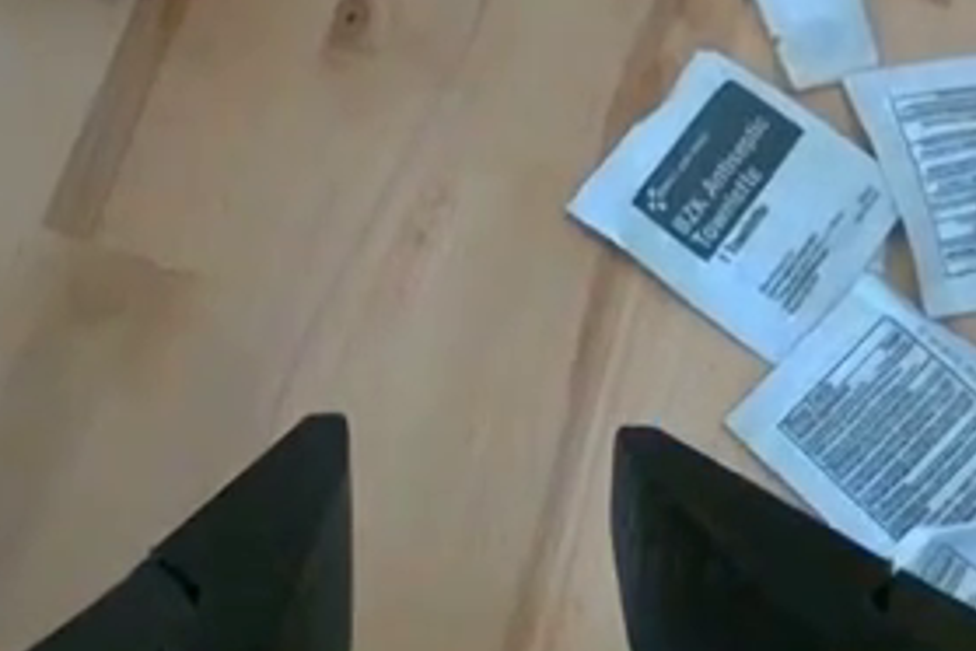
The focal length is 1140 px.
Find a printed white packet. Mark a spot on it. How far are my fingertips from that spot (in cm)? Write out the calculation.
Where the fingertips would meet: at (496, 470), depth ≈ 11.0 cm
Printed white packet: at (736, 194), depth ≈ 23.9 cm
Ahead = object depth − fingertip depth = 23.9 − 11.0 = 12.9 cm
Right of the fingertips ≈ 6.3 cm
Down from the fingertips ≈ -3.5 cm
Straight-line distance = √(ahead² + right² + down²) = √(12.9² + 6.3² + (-3.5)²) = 14.8 cm
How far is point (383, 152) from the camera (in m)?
0.245
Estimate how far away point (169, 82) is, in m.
0.250
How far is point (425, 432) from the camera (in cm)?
23.0
